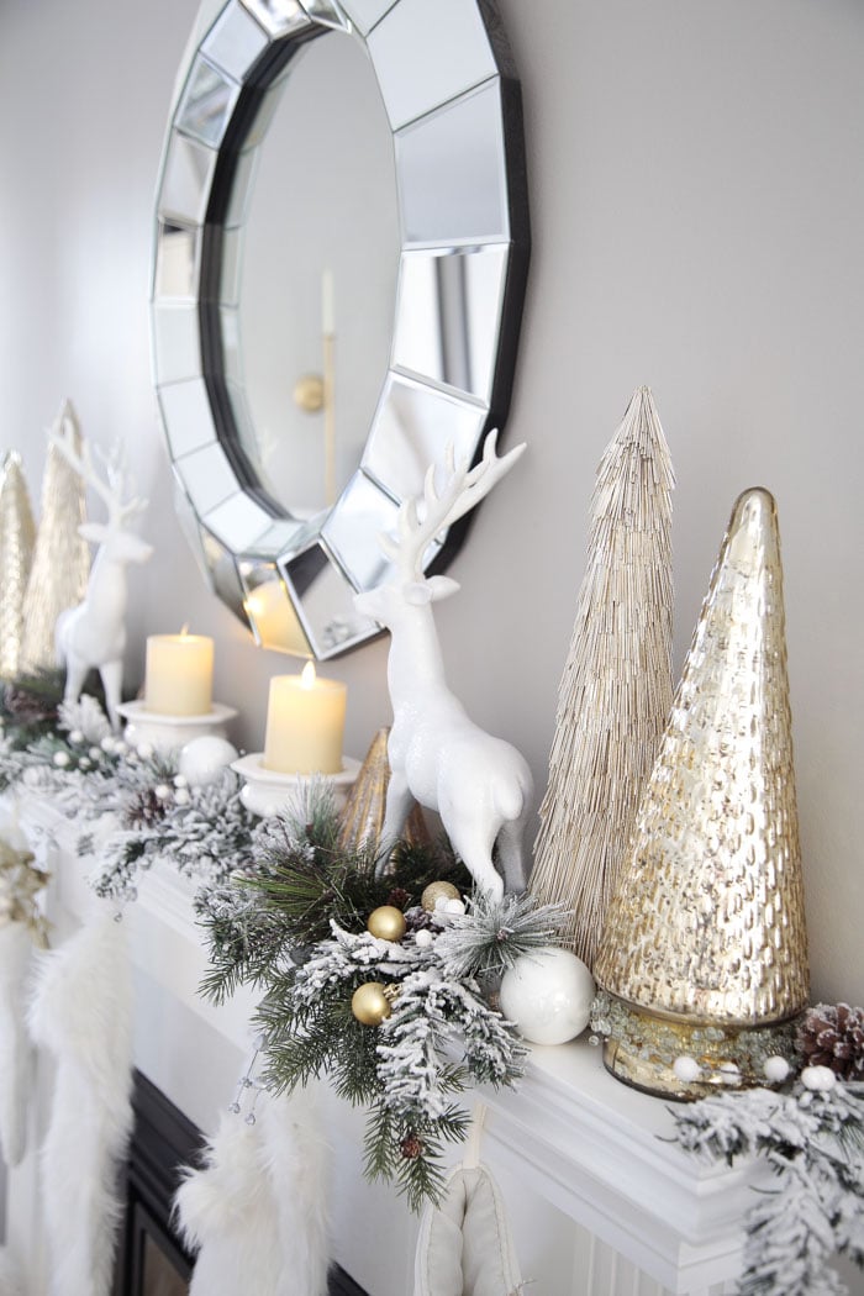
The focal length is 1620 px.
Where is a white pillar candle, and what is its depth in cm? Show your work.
Location: (305, 723)
Edges: (301, 773), (310, 662)
Size in pixels = √((310 − 301)² + (773 − 662)²) = 111 px
Physical size ≈ 11.3 cm
Distance = focal length × physical size / size in pixels = 1620 × 11.3 / 111 = 164.9 cm
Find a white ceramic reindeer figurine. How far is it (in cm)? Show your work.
Location: (431, 707)
Edges: (431, 467), (490, 895)
Size in pixels = √((490 − 431)² + (895 − 467)²) = 432 px
Physical size ≈ 37.6 cm
Distance = focal length × physical size / size in pixels = 1620 × 37.6 / 432 = 141.0 cm
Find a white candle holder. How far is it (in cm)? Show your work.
Location: (288, 785)
Edges: (243, 786), (354, 781)
Size in pixels = √((354 − 243)² + (786 − 781)²) = 111 px
Physical size ≈ 11.1 cm
Distance = focal length × physical size / size in pixels = 1620 × 11.1 / 111 = 162.0 cm
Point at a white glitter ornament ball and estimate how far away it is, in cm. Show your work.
Location: (548, 995)
Edges: (548, 948), (548, 1043)
Size in pixels = 1043 − 948 = 95 px
Physical size ≈ 7.2 cm
Distance = focal length × physical size / size in pixels = 1620 × 7.2 / 95 = 122.8 cm
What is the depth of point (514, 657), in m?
1.53
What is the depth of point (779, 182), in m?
1.28
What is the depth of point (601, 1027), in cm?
121.0
